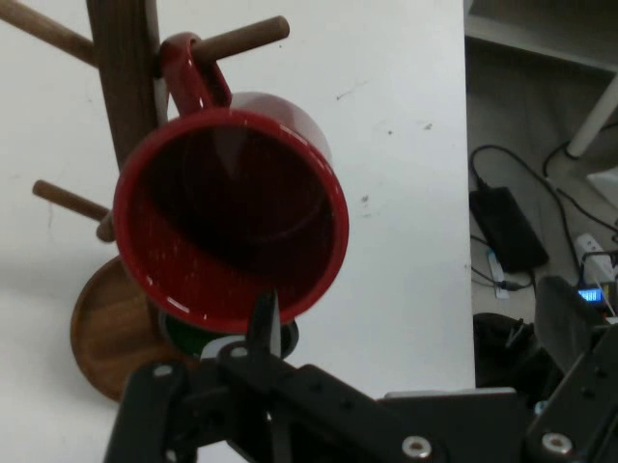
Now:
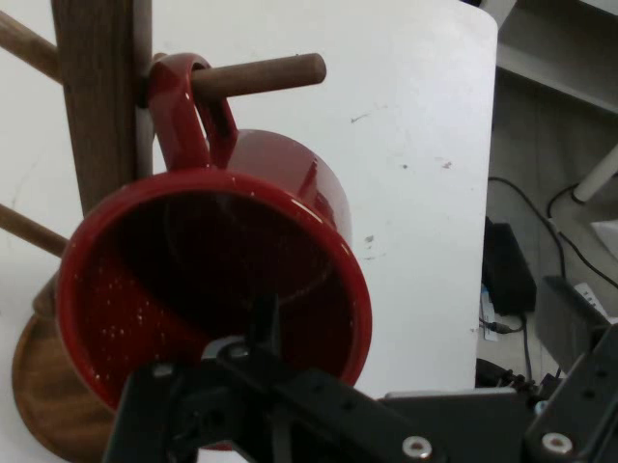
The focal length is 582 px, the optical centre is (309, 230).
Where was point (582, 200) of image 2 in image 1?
[576, 155]
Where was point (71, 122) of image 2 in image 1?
[106, 96]
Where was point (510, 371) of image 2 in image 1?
[521, 321]
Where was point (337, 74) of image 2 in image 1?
[319, 60]
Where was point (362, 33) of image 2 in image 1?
[338, 20]
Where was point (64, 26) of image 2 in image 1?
[96, 20]
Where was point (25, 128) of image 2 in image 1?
[51, 140]
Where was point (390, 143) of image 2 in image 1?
[374, 114]
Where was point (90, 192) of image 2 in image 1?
[124, 154]
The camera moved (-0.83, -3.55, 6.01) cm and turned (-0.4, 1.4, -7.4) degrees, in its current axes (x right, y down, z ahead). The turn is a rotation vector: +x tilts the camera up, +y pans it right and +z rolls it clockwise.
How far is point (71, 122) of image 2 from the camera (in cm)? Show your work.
Same point in image 1: (106, 96)
Lens distortion: small
With the camera's turn undone = (106, 96) rotated by (0.4, -1.4, 7.4) degrees = (109, 64)
Parallax in y = 64 - 122 = -58 px
Pixels from centre = 64 - 230 = -166 px
Depth = (focal length · move down - pixels from centre · move ahead) / parallax = (582 · (-3.55) - (-166) · 6.01) / (-58) = (-2066.1 - (-997.66)) / (-58) = -1068.44 / (-58) = 18.4 cm
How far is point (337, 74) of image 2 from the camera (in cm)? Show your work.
Same point in image 1: (319, 60)
Lens distortion: small
With the camera's turn undone = (319, 60) rotated by (0.4, -1.4, 7.4) degrees = (327, 57)
Parallax in y = 57 - 74 = -17 px
Pixels from centre = 57 - 230 = -173 px
Depth = (focal length · move down - pixels from centre · move ahead) / parallax = (582 · (-3.55) - (-173) · 6.01) / (-17) = (-2066.1 - (-1039.73)) / (-17) = -1026.37 / (-17) = 60.4 cm
